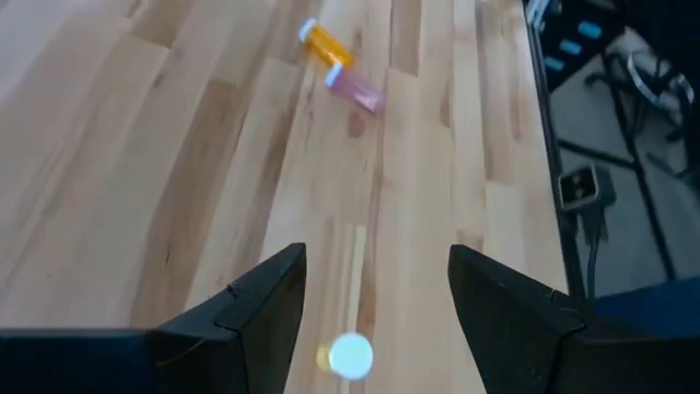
Query: Check whether the white cap seen at (351, 355) lies right of the TCP. Return JSON.
Result: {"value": false}
Query: Are my finger tips less than 0.5 m off from the yellow medicine bottle seen at (324, 45)? Return JSON.
Result: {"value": true}
Query: Left of the end effector or right of it, where's the pink bottle seen at (346, 83)? Return JSON.
Result: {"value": "left"}
Query: vertical distance from gripper axis to the pink bottle seen at (346, 83) (tool frame)? [m] Return JSON. Count down as positive.
Result: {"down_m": -0.043}
Query: Tell me how much farther the gripper must advance to line up with the white cap seen at (351, 355). [m] Return JSON.
Result: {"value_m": 0.077}
